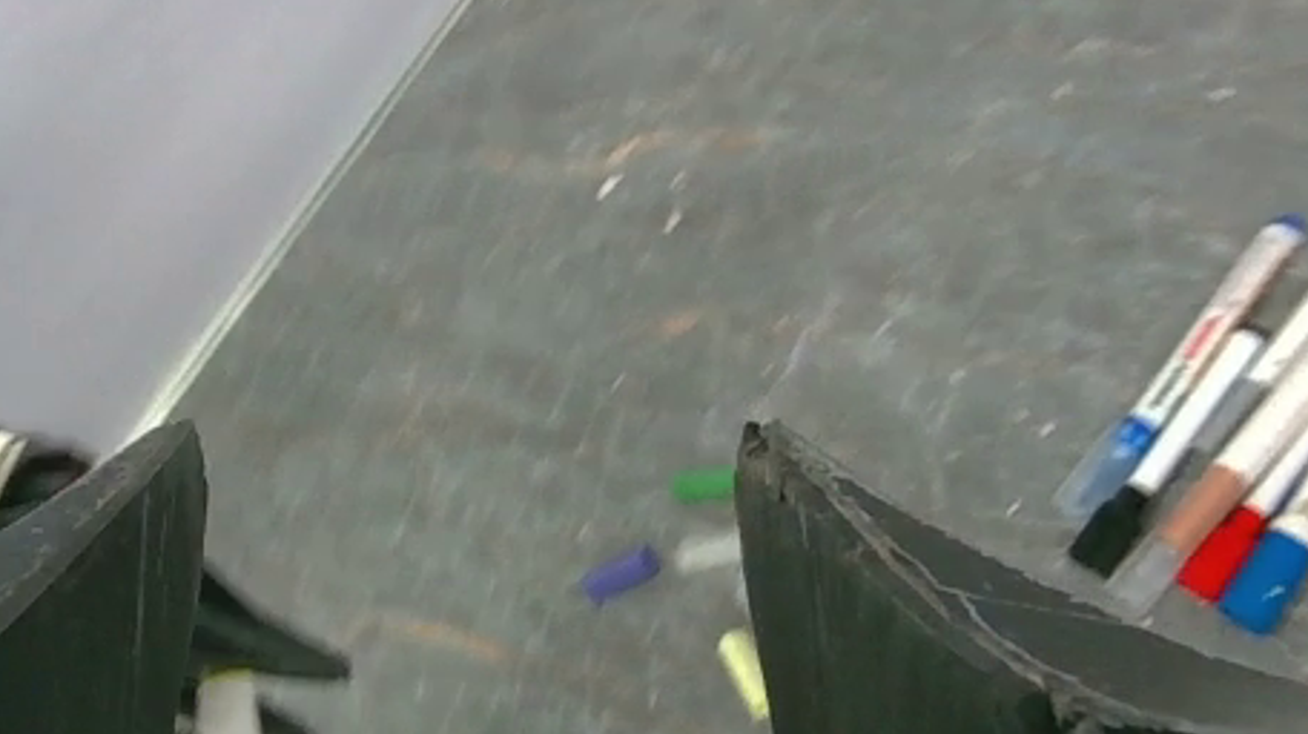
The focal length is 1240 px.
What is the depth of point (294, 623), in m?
0.604
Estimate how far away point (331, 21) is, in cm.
80.4
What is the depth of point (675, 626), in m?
0.497
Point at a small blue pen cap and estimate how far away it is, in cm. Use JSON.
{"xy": [1280, 563], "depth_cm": 38.4}
